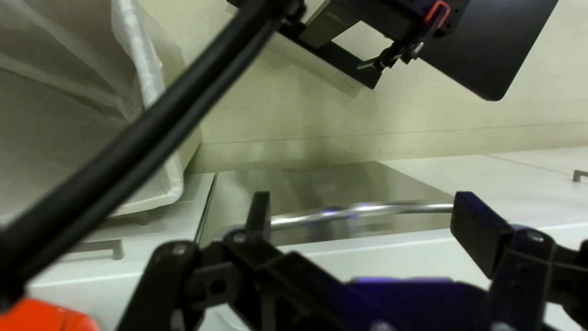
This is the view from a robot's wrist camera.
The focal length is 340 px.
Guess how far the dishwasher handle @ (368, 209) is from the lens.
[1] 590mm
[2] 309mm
[1] 590mm
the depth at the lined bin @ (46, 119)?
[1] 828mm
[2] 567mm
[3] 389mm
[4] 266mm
[1] 828mm
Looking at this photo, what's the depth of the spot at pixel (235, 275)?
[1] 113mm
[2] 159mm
[1] 113mm
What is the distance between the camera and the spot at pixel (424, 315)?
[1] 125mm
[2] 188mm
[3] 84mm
[3] 84mm
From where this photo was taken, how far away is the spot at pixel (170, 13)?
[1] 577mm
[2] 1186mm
[2] 1186mm
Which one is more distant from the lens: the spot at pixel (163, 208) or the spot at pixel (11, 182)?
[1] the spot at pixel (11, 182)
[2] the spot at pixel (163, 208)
[2] the spot at pixel (163, 208)
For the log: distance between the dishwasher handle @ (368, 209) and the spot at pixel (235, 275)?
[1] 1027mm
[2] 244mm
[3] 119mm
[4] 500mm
[4] 500mm
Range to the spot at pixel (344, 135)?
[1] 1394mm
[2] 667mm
[1] 1394mm
